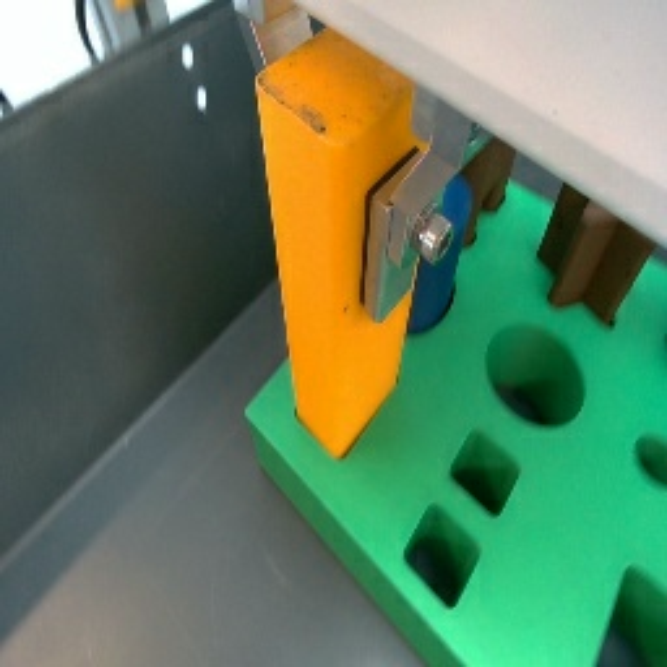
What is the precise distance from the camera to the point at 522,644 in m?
0.164

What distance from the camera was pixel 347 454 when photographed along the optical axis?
8.12 inches

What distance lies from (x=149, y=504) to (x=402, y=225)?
0.690 feet

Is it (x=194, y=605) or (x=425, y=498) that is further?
(x=194, y=605)

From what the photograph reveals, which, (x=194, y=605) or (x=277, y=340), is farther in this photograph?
(x=277, y=340)

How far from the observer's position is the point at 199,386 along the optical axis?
0.286m

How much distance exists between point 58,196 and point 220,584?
17.9 centimetres

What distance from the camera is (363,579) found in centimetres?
20.9

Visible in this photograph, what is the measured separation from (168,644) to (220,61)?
0.256m

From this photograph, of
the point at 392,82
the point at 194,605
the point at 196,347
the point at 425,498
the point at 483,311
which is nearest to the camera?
the point at 392,82

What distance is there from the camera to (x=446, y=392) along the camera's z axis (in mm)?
220

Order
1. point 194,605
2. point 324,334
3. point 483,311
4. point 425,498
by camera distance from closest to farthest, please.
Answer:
point 324,334
point 425,498
point 194,605
point 483,311

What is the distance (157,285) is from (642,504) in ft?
0.917

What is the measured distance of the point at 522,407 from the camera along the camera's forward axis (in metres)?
0.269

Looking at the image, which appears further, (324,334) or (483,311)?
(483,311)

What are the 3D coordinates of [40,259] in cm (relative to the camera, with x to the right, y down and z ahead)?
(-15.1, -2.9, 21.3)

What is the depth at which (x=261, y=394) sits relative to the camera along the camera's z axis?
224mm

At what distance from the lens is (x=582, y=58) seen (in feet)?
0.203

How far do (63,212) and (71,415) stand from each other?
9.1 centimetres

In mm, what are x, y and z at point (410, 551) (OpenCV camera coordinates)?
(42, 82, 202)

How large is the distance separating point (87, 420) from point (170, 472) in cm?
5.6

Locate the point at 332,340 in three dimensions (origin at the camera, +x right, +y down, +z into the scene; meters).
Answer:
(0.002, 0.002, 0.152)

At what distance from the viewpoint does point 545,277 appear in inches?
10.11
